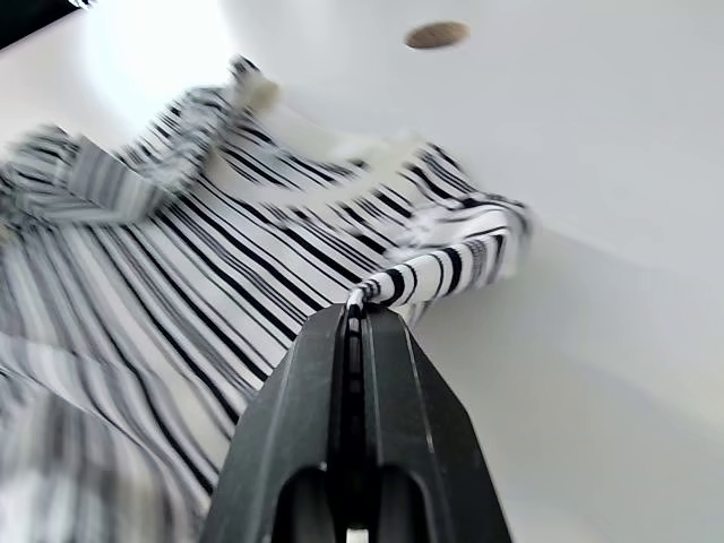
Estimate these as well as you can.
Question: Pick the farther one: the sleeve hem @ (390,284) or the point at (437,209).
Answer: the point at (437,209)

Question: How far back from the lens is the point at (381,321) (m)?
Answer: around 0.079 m

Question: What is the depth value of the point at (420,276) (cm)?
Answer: around 10.1 cm

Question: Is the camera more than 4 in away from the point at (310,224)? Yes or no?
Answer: yes

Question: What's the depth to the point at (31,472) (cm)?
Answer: around 11.6 cm

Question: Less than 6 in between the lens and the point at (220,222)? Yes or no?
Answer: no

